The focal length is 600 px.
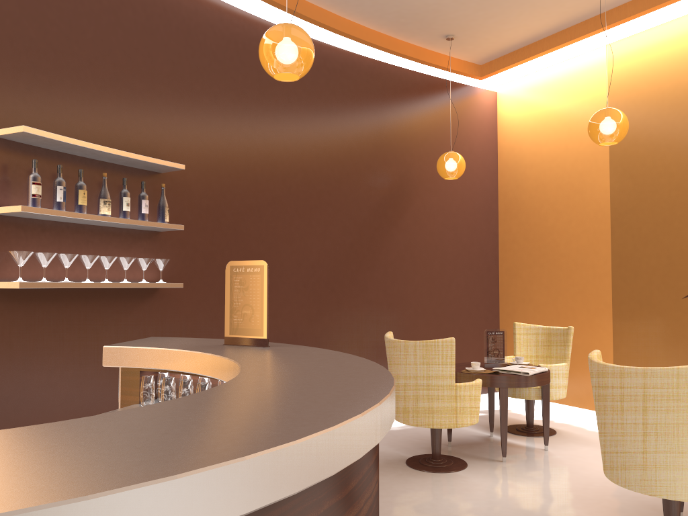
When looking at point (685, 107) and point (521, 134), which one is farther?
point (521, 134)

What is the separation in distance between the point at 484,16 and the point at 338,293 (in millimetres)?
3044

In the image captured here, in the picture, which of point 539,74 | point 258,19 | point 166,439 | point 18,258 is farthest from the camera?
point 539,74

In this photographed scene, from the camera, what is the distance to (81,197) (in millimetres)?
3748

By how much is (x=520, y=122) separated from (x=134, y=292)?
4.94 metres

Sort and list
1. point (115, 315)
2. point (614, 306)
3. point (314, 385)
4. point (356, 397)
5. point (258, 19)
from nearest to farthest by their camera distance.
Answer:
point (356, 397) → point (314, 385) → point (115, 315) → point (258, 19) → point (614, 306)

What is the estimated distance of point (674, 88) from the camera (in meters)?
5.54

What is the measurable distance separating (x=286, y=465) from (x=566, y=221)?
603 cm

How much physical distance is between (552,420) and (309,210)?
10.9ft

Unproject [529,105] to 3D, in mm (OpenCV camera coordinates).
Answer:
(2171, -1793, 6989)

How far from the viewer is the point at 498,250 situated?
7328 mm

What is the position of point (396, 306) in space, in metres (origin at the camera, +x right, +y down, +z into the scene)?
(0.57, 0.52, 6.41)

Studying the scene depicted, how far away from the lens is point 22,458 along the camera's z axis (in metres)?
1.01

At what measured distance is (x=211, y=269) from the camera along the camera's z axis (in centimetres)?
488

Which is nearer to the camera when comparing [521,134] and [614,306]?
[614,306]

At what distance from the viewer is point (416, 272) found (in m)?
6.60

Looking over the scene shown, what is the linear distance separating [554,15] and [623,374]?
4049 mm

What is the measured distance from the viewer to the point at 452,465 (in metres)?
4.59

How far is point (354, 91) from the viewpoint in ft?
20.2

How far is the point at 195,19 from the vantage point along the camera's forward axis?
4816 millimetres

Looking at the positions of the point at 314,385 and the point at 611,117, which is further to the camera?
the point at 611,117

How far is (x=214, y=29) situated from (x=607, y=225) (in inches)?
167

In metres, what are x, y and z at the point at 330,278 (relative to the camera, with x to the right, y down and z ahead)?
(-0.14, 0.20, 5.86)
